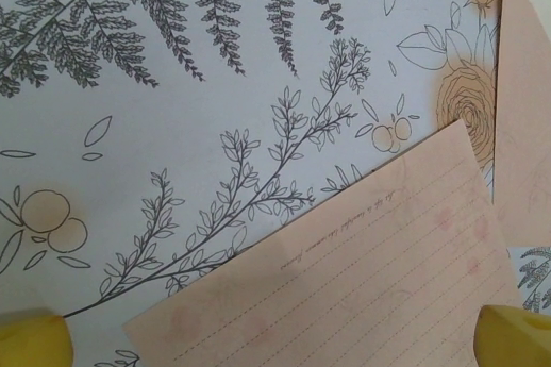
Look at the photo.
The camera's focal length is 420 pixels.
What move do the gripper fingers need, in their own frame, to reach the envelope?
[A] left 5.1 inches / down 0.8 inches / forward 4.6 inches [B] right 5.1 inches / up 0.8 inches / forward 4.6 inches [C] right 5.1 inches / down 0.8 inches / forward 4.6 inches [D] left 5.1 inches / up 0.8 inches / forward 4.6 inches
[B] right 5.1 inches / up 0.8 inches / forward 4.6 inches
